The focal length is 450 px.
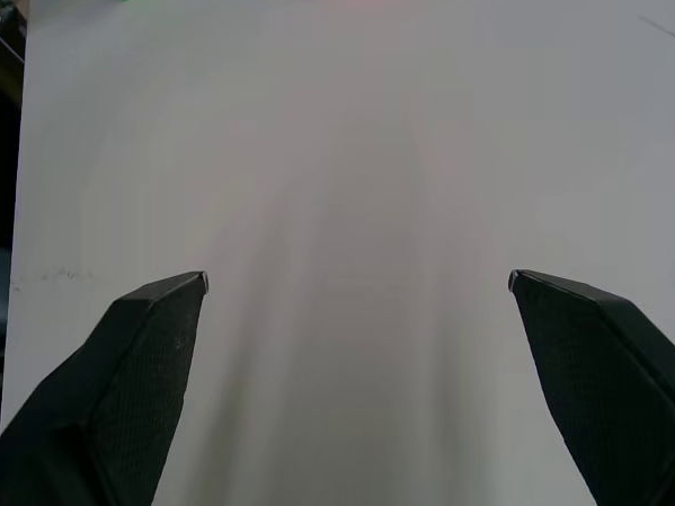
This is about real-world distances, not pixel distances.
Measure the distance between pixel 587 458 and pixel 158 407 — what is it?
0.072 m

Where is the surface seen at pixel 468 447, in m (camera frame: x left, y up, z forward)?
(-0.042, -0.063, 0.145)

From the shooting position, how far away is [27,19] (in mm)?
429

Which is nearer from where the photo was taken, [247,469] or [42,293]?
[247,469]

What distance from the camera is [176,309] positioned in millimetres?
83

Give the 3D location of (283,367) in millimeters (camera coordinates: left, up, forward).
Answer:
(21, -45, 175)

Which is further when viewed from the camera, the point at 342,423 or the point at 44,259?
the point at 44,259

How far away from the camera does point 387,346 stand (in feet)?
0.562

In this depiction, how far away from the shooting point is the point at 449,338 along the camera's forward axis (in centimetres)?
16.7

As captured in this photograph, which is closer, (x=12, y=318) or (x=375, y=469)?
(x=375, y=469)

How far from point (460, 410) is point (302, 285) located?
8.1 cm

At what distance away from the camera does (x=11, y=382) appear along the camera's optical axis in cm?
19.6

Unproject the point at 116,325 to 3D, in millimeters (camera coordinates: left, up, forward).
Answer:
(35, -11, 68)

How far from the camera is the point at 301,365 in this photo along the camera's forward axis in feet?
0.570

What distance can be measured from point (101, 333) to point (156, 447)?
0.021 m

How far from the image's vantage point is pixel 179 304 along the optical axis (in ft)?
0.276

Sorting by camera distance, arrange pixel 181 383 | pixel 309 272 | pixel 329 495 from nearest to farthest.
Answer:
pixel 181 383 < pixel 329 495 < pixel 309 272

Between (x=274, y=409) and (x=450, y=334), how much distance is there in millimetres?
72

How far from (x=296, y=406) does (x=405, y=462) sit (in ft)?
0.141

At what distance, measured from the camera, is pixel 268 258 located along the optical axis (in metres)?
0.205

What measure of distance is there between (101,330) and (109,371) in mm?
10

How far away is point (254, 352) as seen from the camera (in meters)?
0.181

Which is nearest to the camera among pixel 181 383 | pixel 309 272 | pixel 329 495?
pixel 181 383
